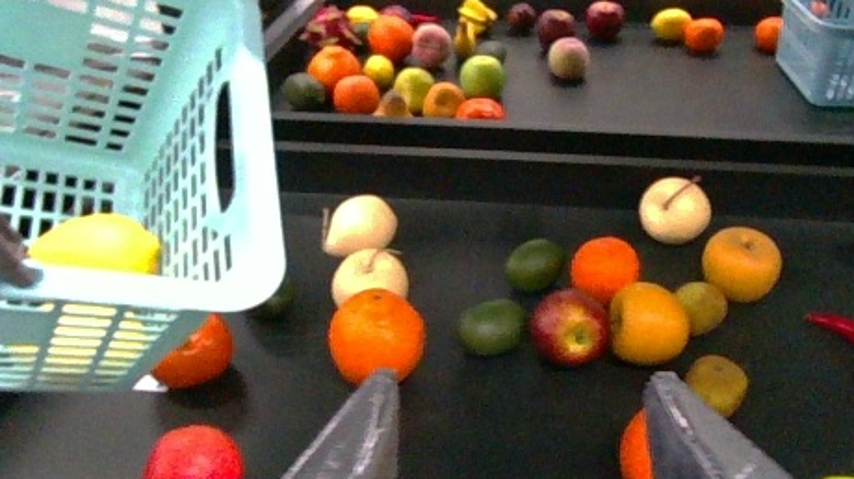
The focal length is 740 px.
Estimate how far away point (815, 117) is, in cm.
137.0
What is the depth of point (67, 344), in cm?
42.4
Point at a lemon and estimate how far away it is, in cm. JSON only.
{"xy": [114, 242], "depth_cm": 45.1}
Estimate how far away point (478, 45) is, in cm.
169.4
